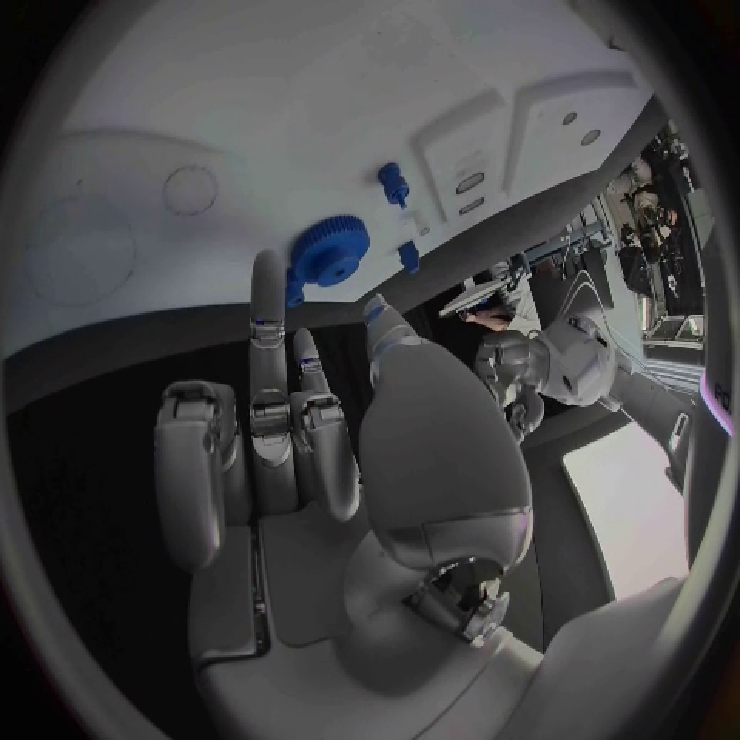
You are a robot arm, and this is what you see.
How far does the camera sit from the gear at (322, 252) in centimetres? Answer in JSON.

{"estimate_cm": 13.1}

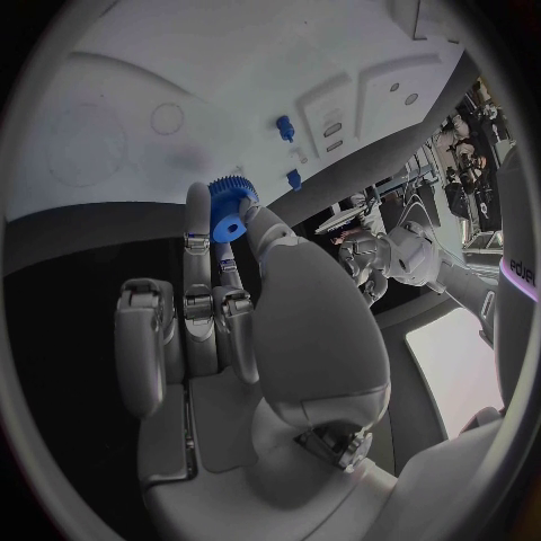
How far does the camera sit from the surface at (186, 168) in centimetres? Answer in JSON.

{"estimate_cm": 12.5}

